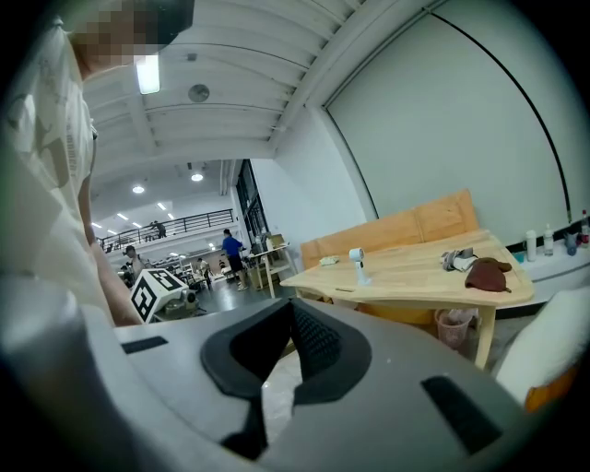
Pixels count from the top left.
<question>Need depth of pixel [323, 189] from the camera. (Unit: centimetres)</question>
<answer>163.1 centimetres</answer>
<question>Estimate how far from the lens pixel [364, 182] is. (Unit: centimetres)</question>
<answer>137.2 centimetres</answer>
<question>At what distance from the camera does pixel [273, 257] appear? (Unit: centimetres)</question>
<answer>300.8 centimetres</answer>
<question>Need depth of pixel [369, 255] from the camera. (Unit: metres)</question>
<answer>1.090 metres</answer>
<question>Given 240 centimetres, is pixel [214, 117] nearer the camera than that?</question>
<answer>yes</answer>
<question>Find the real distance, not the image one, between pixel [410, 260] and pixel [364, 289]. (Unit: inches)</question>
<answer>14.2 inches</answer>
